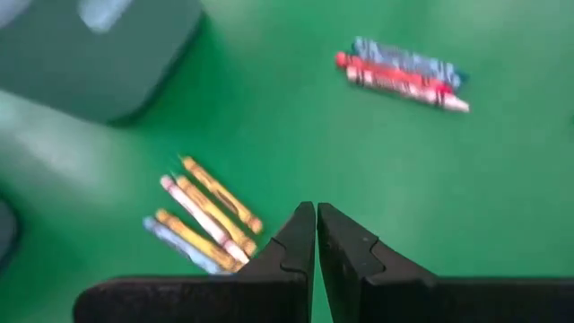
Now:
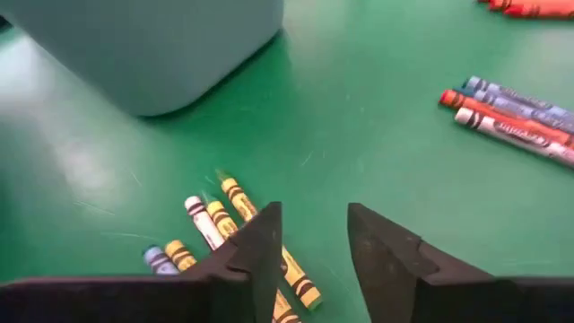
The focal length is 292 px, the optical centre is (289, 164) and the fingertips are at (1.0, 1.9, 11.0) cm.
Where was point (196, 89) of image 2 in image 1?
[145, 91]
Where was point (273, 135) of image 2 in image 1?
[216, 117]
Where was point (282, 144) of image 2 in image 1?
[224, 123]
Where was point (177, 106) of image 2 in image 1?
[132, 108]
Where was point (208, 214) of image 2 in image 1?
[180, 188]
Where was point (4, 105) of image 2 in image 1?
out of view
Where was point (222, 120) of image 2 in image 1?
[173, 112]
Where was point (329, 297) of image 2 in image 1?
[269, 223]
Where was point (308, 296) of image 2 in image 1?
[254, 225]
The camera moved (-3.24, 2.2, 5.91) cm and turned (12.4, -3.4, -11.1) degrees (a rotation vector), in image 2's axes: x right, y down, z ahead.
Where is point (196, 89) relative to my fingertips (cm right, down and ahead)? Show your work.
Match in image 1: (145, 91)
Lens distortion: small
With the camera's turn undone = (145, 91) rotated by (-12.4, 3.4, 11.1) degrees = (180, 133)
Disparity in y = 133 − 89 = 44 px
Pixels from centre = 133 − 164 = -31 px
Depth = (focal length × move down − pixels from centre × move ahead) / disparity = (292 × 2.2 − (-31) × 5.91) / 44 = (642.4 − (-183.21)) / 44 = 825.61 / 44 = 18.8 cm
Right of the camera = (x − centre x) × depth / focal length = (196 − 289) × 18.8 / 292 = -6.0 cm
Down from the camera = (y − centre y) × depth / focal length = (89 − 164) × 18.8 / 292 = -4.8 cm
Offset = (right, down, depth) − fingertips = (-6.0, -4.8, 18.8) − (1.0, 1.9, 11.0) = (-7.0, -6.7, 7.8) cm
Would the fingertips close on that exact spot? no
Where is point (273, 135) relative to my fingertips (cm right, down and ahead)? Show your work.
Match in image 1: (216, 117)
Lens distortion: small
With the camera's turn undone = (216, 117) rotated by (-12.4, 3.4, 11.1) degrees = (239, 169)
Disparity in x = 239 − 273 = -34 px
Pixels from centre = 239 − 289 = -50 px
Depth = (focal length × move right − pixels from centre × move ahead) / disparity = (292 × (-3.24) − (-50) × 5.91) / (-34) = (-946.08 − (-295.5)) / (-34) = -650.58 / (-34) = 19.1 cm
Right of the camera = (x − centre x) × depth / focal length = (273 − 289) × 19.1 / 292 = -1.0 cm
Down from the camera = (y − centre y) × depth / focal length = (135 − 164) × 19.1 / 292 = -1.9 cm
Offset = (right, down, depth) − fingertips = (-1.0, -1.9, 19.1) − (1.0, 1.9, 11.0) = (-2.0, -3.8, 8.1) cm
Would the fingertips close on that exact spot? no
